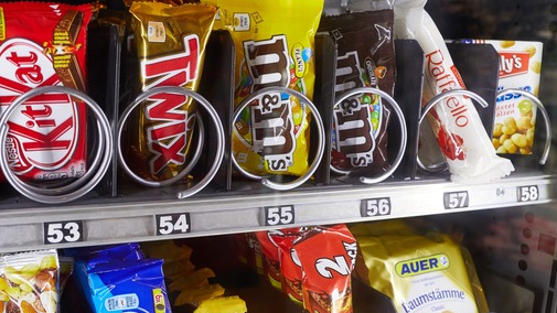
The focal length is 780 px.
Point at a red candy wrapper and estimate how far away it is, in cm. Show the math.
Pixel: (27, 68)
Opposite edges: (24, 2), (42, 179)
Size in the image = √((42 - 24)² + (179 - 2)²) = 178 px
Real size ≈ 11.8 cm
Depth = focal length · real size / size in the image = 780 · 11.8 / 178 = 51.7 cm
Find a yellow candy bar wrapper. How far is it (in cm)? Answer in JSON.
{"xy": [267, 66], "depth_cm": 60.1}
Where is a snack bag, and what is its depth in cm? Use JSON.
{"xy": [449, 110], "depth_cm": 63.7}
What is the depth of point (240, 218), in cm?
56.3
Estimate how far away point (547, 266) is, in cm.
70.3
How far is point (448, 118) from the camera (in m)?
0.637
